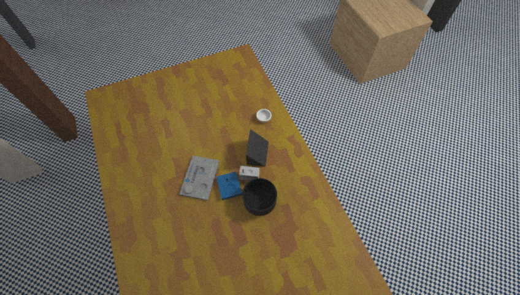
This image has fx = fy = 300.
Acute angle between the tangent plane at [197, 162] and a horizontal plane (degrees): 0 degrees
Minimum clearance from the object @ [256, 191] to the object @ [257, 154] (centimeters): 7.4 cm
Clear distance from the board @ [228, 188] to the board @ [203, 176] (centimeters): 0.8 cm
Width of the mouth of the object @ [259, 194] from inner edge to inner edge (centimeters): 11.5 cm
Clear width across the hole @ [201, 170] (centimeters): 2.5 cm
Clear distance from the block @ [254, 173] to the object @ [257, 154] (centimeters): 2.9 cm
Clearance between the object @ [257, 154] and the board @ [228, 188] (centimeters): 5.3 cm
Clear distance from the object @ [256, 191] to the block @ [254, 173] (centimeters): 1.1 cm
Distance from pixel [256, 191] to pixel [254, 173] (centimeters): 7.0 cm
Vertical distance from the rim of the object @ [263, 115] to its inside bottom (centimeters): 1.6 cm
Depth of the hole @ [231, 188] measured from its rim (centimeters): 0.3 cm
